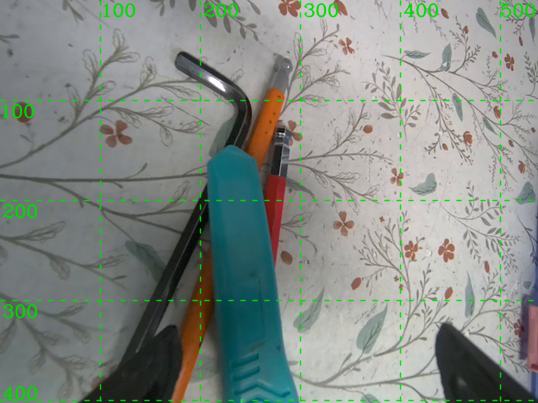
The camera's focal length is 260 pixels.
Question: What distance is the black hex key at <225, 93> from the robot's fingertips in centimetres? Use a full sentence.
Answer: The black hex key at <225, 93> is located 11.9 centimetres from the end effector's fingertips.

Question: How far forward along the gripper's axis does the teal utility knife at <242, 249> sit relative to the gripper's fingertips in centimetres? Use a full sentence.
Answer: The approach-axis offset between the TCP and the teal utility knife at <242, 249> is 3.3 centimetres.

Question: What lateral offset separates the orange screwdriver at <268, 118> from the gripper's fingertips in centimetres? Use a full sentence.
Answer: With respect to the gripper tips, the lateral displacement of the orange screwdriver at <268, 118> is 2.0 centimetres left.

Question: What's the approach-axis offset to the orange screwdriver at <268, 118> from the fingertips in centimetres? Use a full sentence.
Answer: Depth-wise, along the approach, the orange screwdriver at <268, 118> lies in front of the fingers by 8.3 centimetres.

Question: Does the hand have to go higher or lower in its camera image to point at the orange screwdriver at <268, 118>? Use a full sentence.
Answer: In the wrist camera frame, the gripper points at the orange screwdriver at <268, 118> by going up.

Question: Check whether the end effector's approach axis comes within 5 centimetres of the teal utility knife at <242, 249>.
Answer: Yes.

